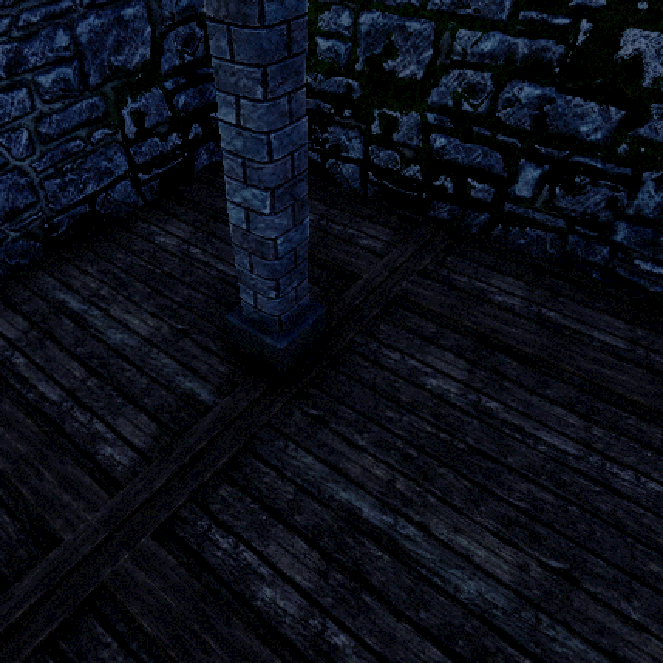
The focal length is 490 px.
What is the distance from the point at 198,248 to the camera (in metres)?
4.76

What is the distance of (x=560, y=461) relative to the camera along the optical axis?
3.22 meters

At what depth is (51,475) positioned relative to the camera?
292 cm

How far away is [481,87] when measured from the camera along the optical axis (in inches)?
166

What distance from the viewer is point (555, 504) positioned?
3.00 m

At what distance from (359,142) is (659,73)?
8.48ft

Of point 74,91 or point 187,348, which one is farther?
point 74,91

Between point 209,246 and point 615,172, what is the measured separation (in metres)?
3.51

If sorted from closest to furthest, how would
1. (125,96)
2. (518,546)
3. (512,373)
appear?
(518,546) < (512,373) < (125,96)

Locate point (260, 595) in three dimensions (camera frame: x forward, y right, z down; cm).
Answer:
(255, -38, 137)

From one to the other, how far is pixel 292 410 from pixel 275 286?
88cm

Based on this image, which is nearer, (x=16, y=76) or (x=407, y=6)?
(x=16, y=76)

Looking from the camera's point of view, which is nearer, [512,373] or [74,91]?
[512,373]

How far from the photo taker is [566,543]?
112 inches

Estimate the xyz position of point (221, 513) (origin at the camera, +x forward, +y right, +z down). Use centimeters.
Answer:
(285, -65, 107)

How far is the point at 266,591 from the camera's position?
257cm

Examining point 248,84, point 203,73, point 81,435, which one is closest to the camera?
point 248,84

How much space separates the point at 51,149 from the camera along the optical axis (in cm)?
425

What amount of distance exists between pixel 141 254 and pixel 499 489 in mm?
3675

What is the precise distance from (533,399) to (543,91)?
7.86 feet

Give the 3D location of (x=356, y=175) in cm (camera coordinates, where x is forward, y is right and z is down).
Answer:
(548, 25, -172)

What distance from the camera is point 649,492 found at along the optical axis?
10.1 feet

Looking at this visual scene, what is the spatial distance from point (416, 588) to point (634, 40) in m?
3.78
